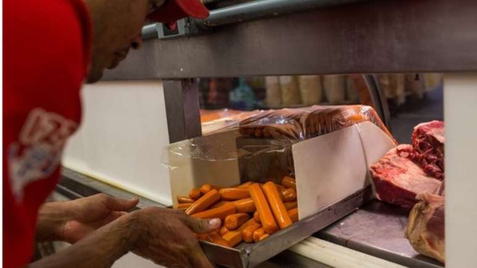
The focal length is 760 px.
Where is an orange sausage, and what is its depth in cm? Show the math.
Pixel: (263, 209)
Endpoints: (253, 183), (272, 233)
Apparent size = sqrt((272 - 253)^2 + (233 - 183)^2) = 53 px
Actual size ≈ 11.9 cm
Depth = focal length * actual size / apparent size = 760 * 11.9 / 53 = 170.6 cm
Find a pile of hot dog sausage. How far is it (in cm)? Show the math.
Pixel: (243, 209)
Endpoints: (177, 208), (296, 207)
Apparent size = sqrt((296 - 177)^2 + (208 - 207)^2) = 119 px
Actual size ≈ 27.4 cm
Depth = focal length * actual size / apparent size = 760 * 27.4 / 119 = 175.0 cm
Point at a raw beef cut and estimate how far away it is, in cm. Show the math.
Pixel: (400, 178)
Endpoints: (375, 163), (433, 192)
Apparent size = sqrt((433 - 375)^2 + (192 - 163)^2) = 65 px
Actual size ≈ 15.9 cm
Depth = focal length * actual size / apparent size = 760 * 15.9 / 65 = 185.9 cm
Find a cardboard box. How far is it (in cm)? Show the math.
Pixel: (309, 161)
Endpoints: (170, 164), (394, 146)
Apparent size = sqrt((394 - 170)^2 + (164 - 146)^2) = 225 px
Actual size ≈ 54.2 cm
Depth = focal length * actual size / apparent size = 760 * 54.2 / 225 = 183.1 cm
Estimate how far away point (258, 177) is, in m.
1.884
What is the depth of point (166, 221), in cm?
164.5
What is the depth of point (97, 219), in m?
1.834
